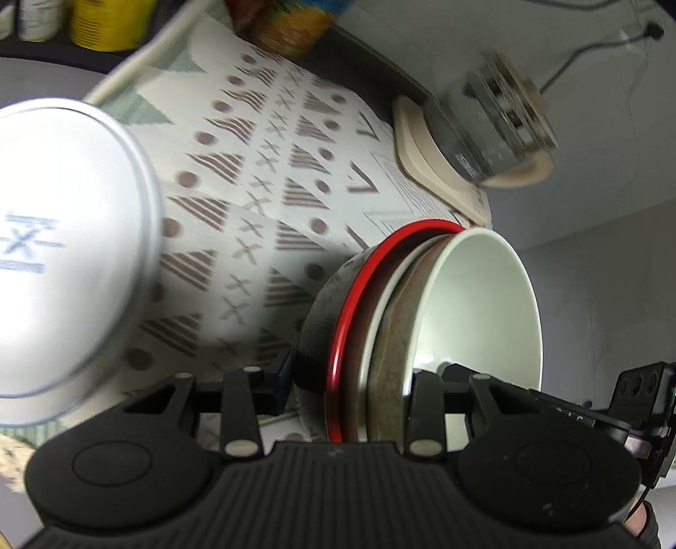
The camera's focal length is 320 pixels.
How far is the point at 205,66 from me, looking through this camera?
Looks like 247 mm.
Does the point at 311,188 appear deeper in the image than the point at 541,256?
No.
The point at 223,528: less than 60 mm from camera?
Yes.
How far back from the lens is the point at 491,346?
Maybe 189 mm.
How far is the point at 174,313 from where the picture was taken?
191 mm, roughly.
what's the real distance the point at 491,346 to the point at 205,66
Around 360 mm.
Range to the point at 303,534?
That's 38 mm.
